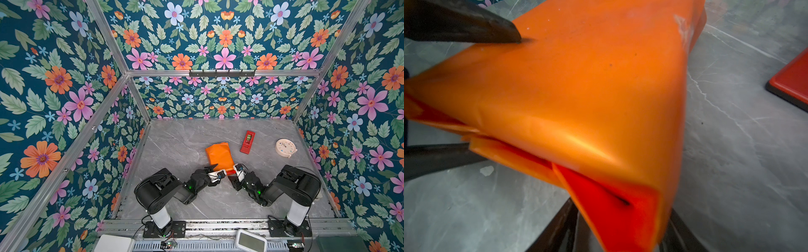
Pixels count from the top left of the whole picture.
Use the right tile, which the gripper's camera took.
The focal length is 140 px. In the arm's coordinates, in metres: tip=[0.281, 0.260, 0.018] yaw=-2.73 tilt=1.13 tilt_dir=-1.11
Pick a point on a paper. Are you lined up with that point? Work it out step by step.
Paper: at (578, 87)
Where the gripper would land, going straight down: (615, 204)
Gap right in the image ≈ -0.011 m
Gap up in the image ≈ 0.037 m
Image right, in the arm's axes = (cos(yaw), sin(yaw)) = (cos(-2.73), sin(-2.73)) = (-0.916, -0.400)
Image up, in the arm's axes = (-sin(yaw), cos(yaw)) = (0.400, -0.916)
Move = gap right × image right + gap up × image up = -0.011 × (-0.916, -0.400) + 0.037 × (0.400, -0.916) = (0.025, -0.029) m
Target = tip + move = (0.281, 0.260) + (0.025, -0.029) = (0.306, 0.231) m
Distance to move = √(0.025² + (-0.029)²) = 0.038 m
Lined up (within 0.02 m)? 0.038 ≥ 0.02, so no
